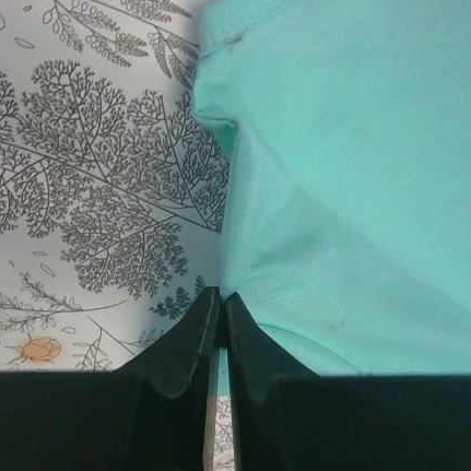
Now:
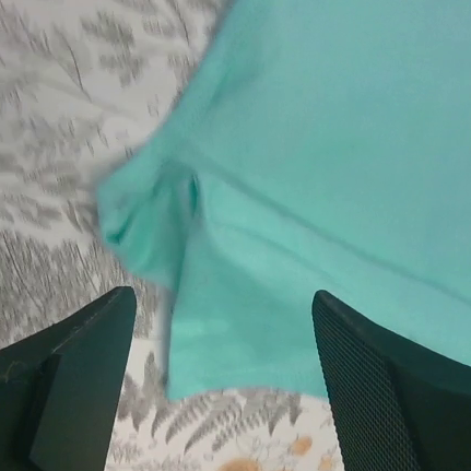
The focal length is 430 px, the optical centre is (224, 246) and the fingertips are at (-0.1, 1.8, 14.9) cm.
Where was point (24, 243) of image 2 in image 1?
[95, 85]
